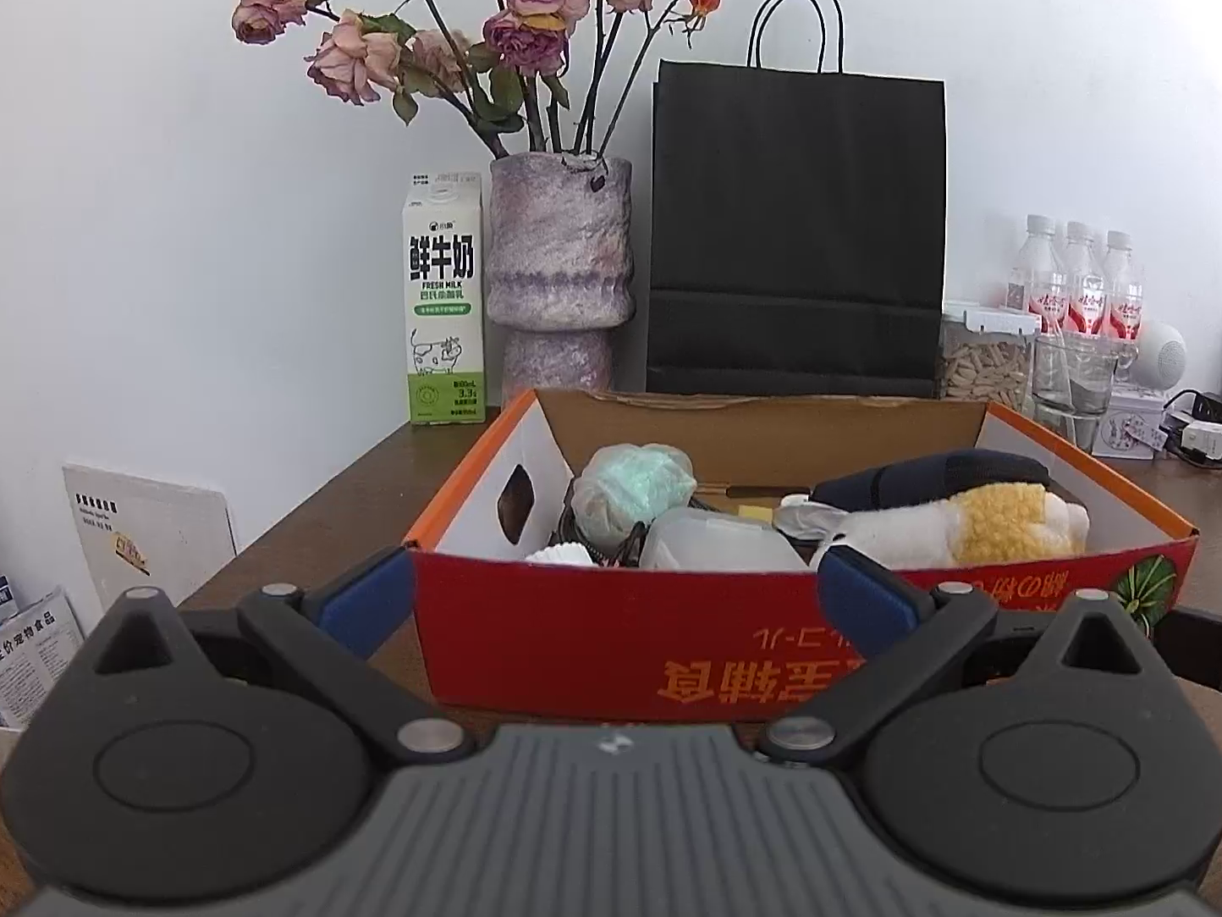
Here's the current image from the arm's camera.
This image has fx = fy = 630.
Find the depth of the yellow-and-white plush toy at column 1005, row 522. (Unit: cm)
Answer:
The depth is 19.7 centimetres.
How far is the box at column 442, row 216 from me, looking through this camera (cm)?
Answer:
Estimated at 51.9 centimetres.
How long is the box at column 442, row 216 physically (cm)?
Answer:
It comes to about 22.5 centimetres.
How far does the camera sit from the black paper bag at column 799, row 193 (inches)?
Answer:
About 18.9 inches from the camera.
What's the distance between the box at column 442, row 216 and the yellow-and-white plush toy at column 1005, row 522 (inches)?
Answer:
Roughly 18.9 inches in a straight line.
